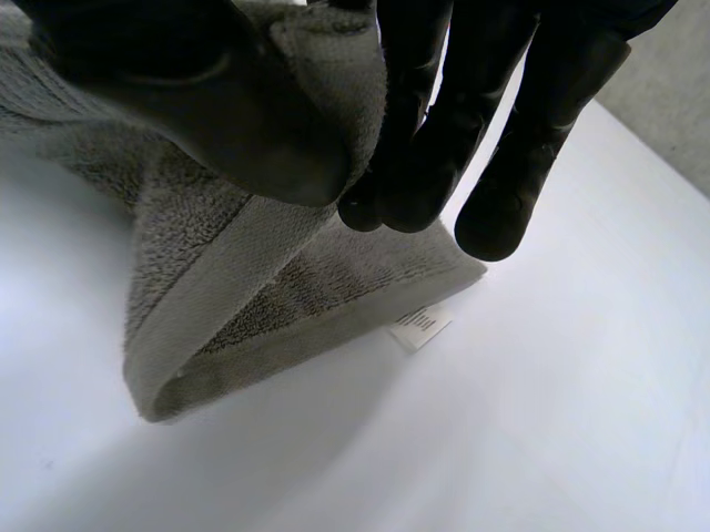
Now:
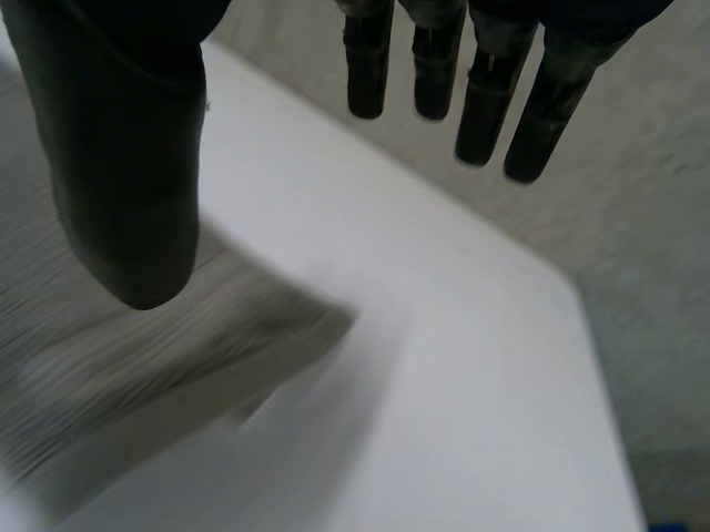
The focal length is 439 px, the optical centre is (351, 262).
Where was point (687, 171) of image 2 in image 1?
out of view
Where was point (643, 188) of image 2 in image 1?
out of view
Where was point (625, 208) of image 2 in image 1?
out of view
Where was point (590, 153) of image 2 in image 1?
out of view
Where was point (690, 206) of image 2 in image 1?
out of view
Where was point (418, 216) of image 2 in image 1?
[630, 182]
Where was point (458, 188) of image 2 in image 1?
[687, 158]
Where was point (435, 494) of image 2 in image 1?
[595, 454]
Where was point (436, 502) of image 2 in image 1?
[595, 461]
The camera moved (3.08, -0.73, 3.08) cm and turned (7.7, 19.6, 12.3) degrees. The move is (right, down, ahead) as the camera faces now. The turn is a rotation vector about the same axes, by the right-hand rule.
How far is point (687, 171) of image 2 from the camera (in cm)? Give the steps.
Same point in image 1: out of view, so can't triangulate
Depth ≈ 57.6 cm
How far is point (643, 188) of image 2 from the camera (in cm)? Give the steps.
Same point in image 1: out of view, so can't triangulate
Depth ≈ 60.1 cm
